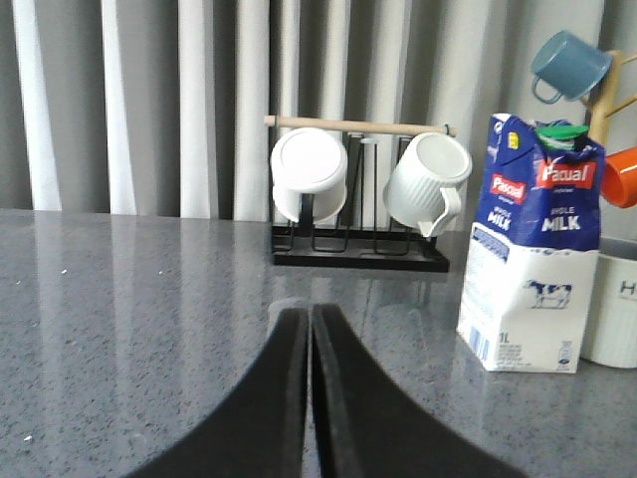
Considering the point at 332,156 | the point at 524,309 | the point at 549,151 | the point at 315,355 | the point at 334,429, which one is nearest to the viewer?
the point at 334,429

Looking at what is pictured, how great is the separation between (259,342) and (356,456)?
36.5 cm

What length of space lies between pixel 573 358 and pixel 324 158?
30.5 cm

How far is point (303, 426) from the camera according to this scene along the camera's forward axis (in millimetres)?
81

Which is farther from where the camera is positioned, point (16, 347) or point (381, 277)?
point (381, 277)

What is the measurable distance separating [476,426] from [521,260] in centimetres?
12.4

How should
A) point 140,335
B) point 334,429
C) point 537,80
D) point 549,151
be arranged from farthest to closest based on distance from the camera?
1. point 537,80
2. point 140,335
3. point 549,151
4. point 334,429

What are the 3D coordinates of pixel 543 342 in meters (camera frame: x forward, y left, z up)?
(0.388, -0.177, -0.098)

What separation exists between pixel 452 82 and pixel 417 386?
1.704ft

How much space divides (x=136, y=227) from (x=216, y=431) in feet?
2.235

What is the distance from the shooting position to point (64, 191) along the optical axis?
0.754 meters

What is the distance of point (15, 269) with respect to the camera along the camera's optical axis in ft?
1.756

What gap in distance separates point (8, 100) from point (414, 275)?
653mm

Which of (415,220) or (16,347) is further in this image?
(415,220)

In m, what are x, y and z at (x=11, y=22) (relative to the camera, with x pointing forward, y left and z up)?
(0.710, 0.445, 0.281)

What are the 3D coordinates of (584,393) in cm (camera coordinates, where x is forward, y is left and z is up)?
(37.4, -20.2, -13.4)

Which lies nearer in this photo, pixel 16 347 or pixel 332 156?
pixel 16 347

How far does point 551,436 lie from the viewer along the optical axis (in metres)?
0.326

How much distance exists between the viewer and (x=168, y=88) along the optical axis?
75.6cm

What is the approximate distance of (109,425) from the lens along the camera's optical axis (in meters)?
0.305

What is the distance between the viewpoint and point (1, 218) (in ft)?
2.313

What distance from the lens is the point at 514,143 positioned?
376 mm

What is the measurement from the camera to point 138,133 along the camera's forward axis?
2.421 ft
